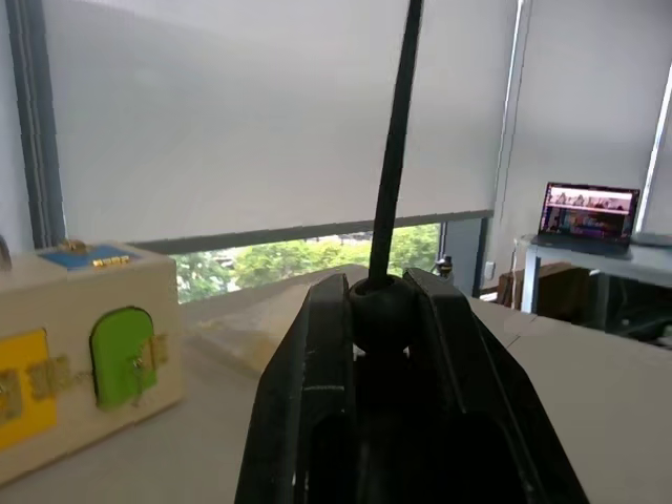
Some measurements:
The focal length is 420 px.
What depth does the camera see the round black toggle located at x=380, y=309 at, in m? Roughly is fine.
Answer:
Somewhere near 0.08 meters.
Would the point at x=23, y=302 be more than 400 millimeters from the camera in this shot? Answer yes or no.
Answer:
no
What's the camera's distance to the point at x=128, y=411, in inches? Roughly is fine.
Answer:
Roughly 12 inches.
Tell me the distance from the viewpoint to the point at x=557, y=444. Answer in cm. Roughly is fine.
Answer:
Estimated at 6 centimeters.
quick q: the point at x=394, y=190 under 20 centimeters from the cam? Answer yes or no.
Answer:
yes
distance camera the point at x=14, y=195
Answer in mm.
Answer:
I'd estimate 552 millimeters.
